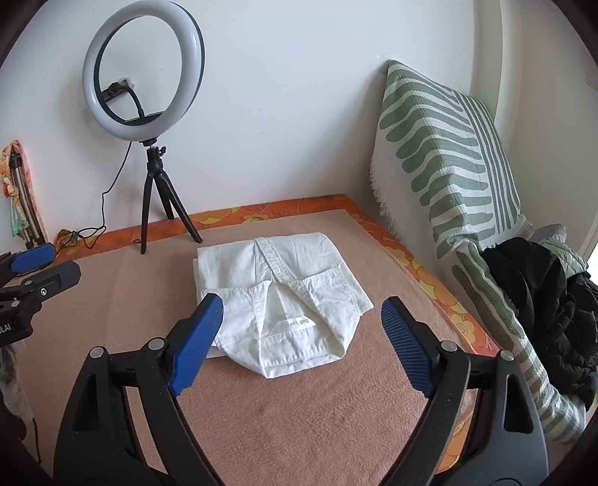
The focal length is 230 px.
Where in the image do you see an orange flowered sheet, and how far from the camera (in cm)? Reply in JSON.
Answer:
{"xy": [430, 277], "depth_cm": 40.6}

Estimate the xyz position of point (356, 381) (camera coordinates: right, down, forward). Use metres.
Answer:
(0.072, 0.176, 0.246)

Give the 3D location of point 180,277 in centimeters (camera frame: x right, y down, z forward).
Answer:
(-20.8, 6.2, 36.0)

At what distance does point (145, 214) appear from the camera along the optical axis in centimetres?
38.3

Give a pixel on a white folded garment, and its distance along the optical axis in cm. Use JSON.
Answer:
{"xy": [279, 295], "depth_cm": 32.7}

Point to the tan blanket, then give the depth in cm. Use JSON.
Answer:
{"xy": [318, 419], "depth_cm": 20.6}

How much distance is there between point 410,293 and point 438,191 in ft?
0.865

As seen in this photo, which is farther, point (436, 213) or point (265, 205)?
point (265, 205)

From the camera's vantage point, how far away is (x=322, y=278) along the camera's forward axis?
1.132 feet

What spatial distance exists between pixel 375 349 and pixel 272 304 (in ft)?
0.522

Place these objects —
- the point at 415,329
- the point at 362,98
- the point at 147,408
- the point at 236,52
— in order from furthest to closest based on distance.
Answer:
1. the point at 362,98
2. the point at 236,52
3. the point at 415,329
4. the point at 147,408

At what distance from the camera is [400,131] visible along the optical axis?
0.517 meters

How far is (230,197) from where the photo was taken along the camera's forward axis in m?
0.594

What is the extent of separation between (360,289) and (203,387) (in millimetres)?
264

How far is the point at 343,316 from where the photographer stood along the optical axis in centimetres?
29.6

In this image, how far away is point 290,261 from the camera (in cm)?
38.0

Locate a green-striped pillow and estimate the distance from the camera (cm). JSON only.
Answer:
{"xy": [445, 165], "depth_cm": 45.6}

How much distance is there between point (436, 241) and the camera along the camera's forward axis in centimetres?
46.8

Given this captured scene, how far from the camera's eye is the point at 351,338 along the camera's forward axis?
282 millimetres

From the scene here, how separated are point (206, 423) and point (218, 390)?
4.7 cm

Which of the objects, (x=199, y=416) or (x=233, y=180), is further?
(x=233, y=180)
